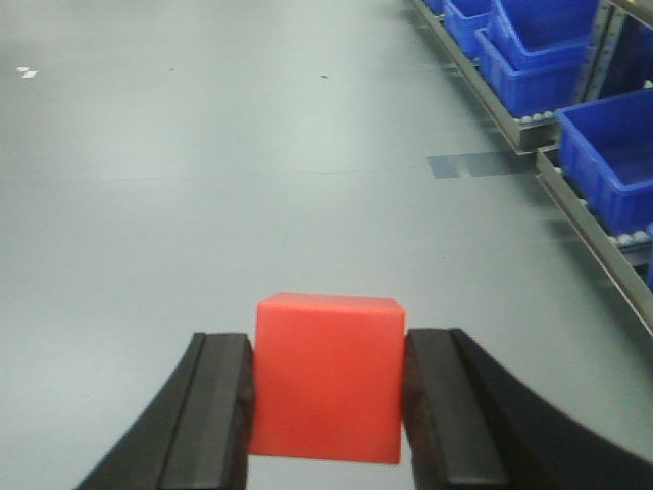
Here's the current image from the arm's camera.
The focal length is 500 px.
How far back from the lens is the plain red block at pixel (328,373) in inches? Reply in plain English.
The plain red block at pixel (328,373) sits about 4 inches away.
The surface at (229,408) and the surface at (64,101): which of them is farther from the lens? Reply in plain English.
My answer is the surface at (64,101).
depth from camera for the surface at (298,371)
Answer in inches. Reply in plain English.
Approximately 4 inches.
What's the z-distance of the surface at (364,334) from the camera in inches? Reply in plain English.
It's 4 inches away.
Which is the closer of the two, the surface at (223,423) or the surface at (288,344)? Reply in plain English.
The surface at (223,423), I think.
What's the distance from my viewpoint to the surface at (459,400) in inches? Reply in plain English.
About 4 inches.
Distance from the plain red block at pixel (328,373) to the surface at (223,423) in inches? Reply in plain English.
~1 inch
